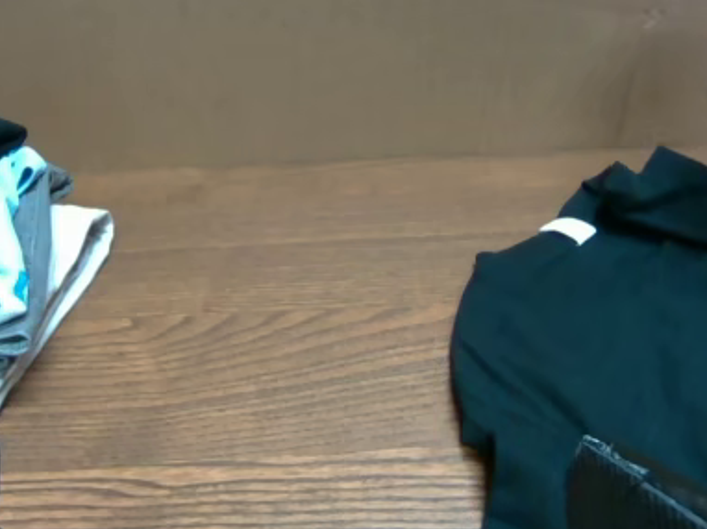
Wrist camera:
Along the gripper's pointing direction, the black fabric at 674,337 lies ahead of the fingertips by 22.9 cm.
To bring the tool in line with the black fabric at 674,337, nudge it right.
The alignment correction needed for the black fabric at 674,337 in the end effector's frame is 23.4 cm to the right and 13.7 cm down.
